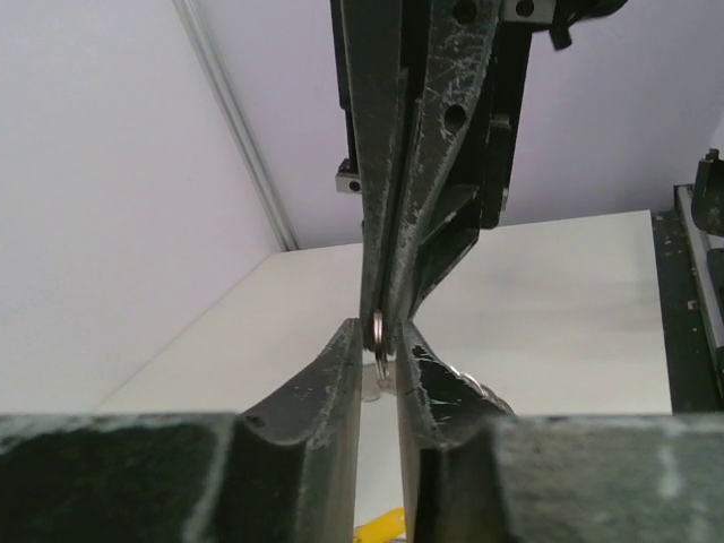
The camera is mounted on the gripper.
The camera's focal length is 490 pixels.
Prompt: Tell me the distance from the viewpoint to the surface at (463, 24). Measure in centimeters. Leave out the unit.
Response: 15.4

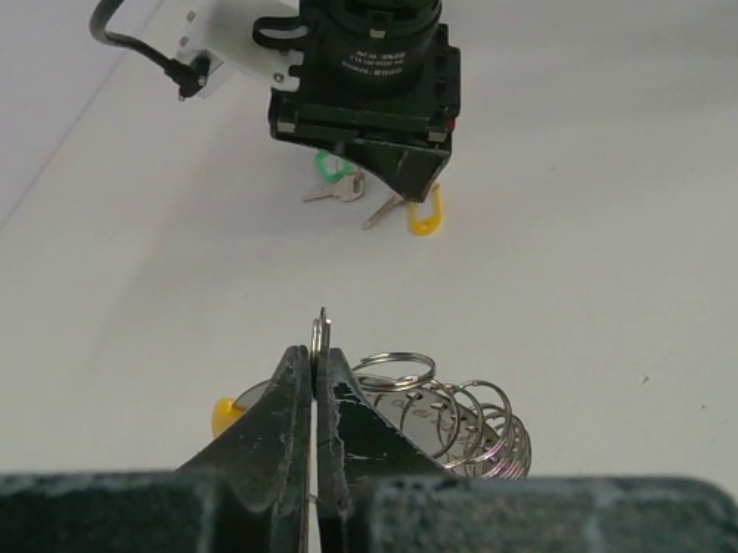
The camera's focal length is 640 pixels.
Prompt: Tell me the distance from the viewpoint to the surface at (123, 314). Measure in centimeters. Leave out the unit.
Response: 49.1

